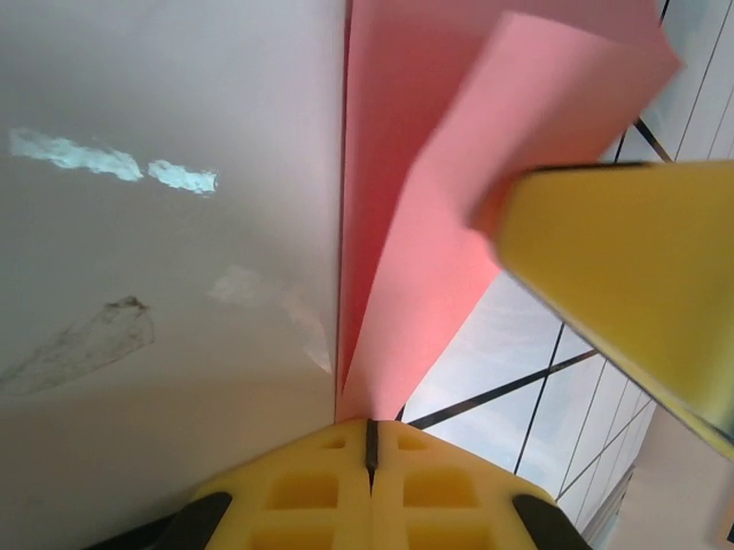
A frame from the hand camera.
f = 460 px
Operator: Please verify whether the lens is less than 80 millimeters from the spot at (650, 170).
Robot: Yes.
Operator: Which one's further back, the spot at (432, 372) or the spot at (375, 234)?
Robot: The spot at (432, 372).
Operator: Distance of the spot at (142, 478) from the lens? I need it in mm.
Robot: 60 millimeters.
